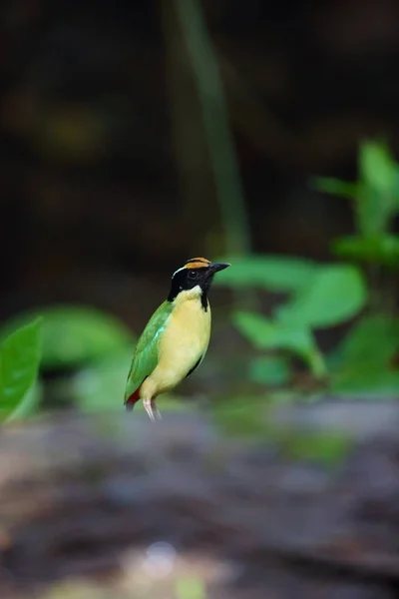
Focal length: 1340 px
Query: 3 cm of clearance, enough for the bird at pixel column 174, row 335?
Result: no
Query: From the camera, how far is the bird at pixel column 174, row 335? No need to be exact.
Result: 1.26 m
